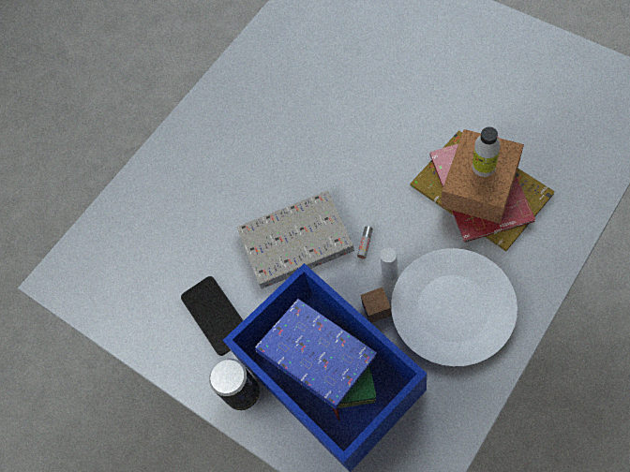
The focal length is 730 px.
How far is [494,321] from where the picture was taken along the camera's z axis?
1355mm

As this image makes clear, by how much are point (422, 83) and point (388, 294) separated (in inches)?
20.00

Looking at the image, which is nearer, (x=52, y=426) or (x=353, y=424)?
(x=353, y=424)

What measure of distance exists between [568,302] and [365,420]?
1.231 meters

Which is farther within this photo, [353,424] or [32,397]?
[32,397]

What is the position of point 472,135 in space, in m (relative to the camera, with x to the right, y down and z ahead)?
(0.316, -0.201, 1.444)

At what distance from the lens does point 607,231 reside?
239.0cm

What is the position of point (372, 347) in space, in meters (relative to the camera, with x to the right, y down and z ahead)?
(0.107, 0.209, 1.354)

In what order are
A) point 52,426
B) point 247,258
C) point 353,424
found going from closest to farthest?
point 353,424, point 247,258, point 52,426

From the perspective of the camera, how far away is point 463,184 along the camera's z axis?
1.399m

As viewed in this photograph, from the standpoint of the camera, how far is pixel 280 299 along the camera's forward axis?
1.330 metres

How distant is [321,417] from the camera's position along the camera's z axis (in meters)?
1.326

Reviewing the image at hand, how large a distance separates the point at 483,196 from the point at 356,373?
42.1 centimetres

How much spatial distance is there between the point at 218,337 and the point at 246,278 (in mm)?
132

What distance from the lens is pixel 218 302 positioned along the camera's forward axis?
1.443 m

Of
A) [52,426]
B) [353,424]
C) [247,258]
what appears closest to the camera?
[353,424]

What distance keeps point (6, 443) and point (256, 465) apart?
0.805 metres

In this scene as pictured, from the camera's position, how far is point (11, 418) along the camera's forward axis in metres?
2.377

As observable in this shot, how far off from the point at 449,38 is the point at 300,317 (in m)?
0.775

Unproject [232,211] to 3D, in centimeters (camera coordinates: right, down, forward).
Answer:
(-17.2, -5.2, 153.9)

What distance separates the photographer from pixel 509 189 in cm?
138.2

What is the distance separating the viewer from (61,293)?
1506mm

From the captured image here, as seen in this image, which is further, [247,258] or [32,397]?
[32,397]
